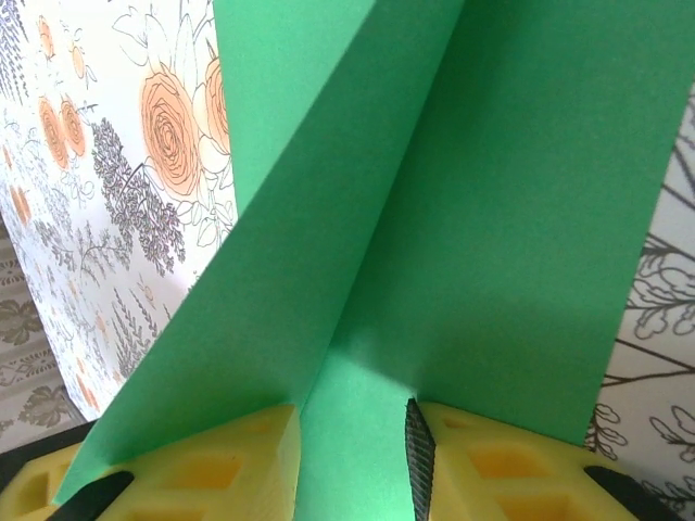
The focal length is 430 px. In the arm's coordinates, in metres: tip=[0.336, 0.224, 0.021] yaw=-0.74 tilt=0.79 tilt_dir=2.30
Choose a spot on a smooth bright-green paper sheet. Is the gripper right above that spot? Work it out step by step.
Smooth bright-green paper sheet: pixel (489, 295)
Going straight down, the gripper lands at: (379, 404)
Gap right in the picture: about 0.023 m
Gap up in the picture: about 0.034 m
Picture right, in the arm's axes = (cos(yaw), sin(yaw)) = (cos(-0.74), sin(-0.74)) = (0.738, -0.674)
Picture up, in the arm's axes = (-sin(yaw), cos(yaw)) = (0.674, 0.738)
Move = gap right * picture right + gap up * picture up = 0.023 * (0.738, -0.674) + 0.034 * (0.674, 0.738) = (0.040, 0.010) m
New position = tip + move = (0.336, 0.224) + (0.040, 0.010) = (0.376, 0.234) m
Length of the move = sqrt(0.040^2 + 0.010^2) = 0.041 m
Lined up (within 0.02 m)? 0.041 >= 0.02, so no
